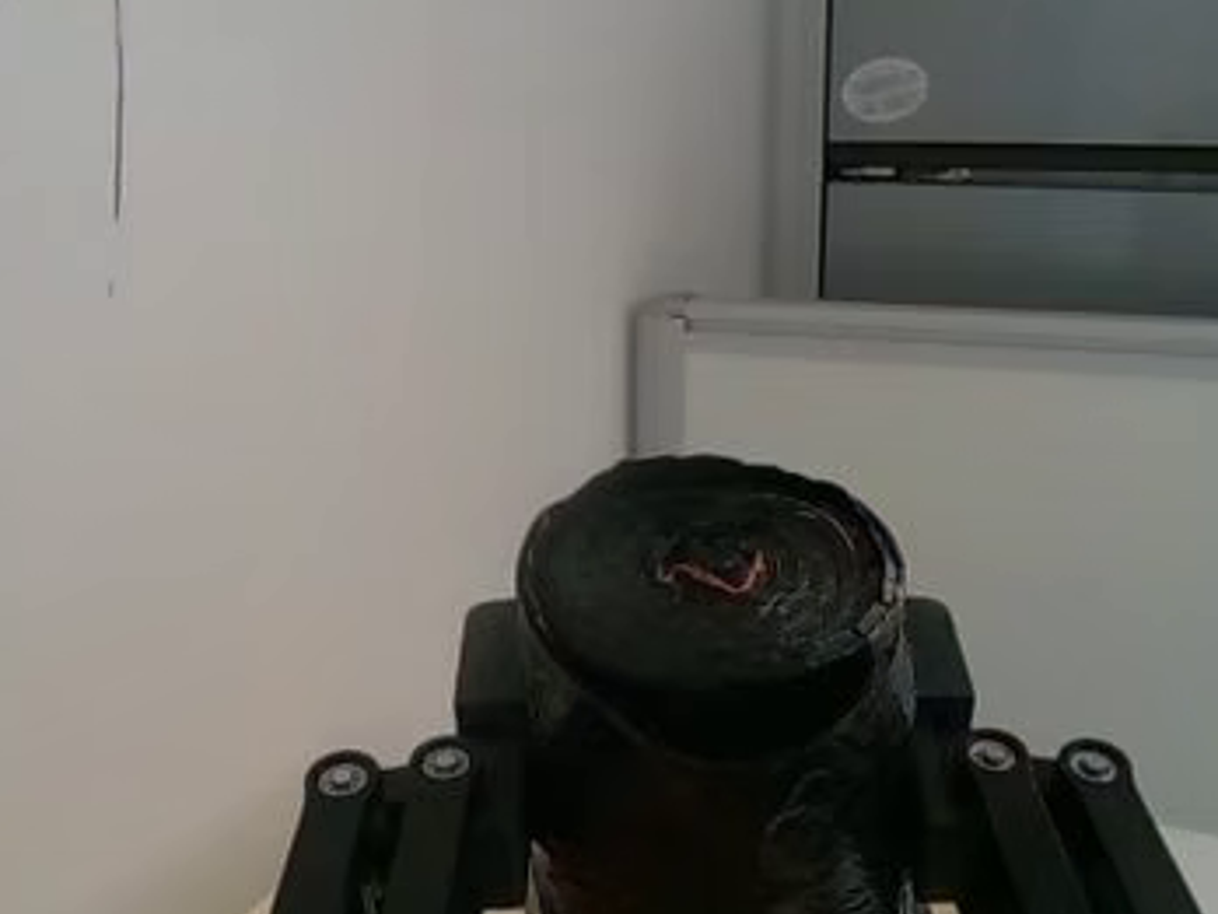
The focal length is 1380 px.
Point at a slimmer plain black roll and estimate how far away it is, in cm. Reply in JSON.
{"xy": [712, 600], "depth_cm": 15.6}
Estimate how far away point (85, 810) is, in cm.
47.8
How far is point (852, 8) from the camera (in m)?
1.142
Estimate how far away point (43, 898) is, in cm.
46.1
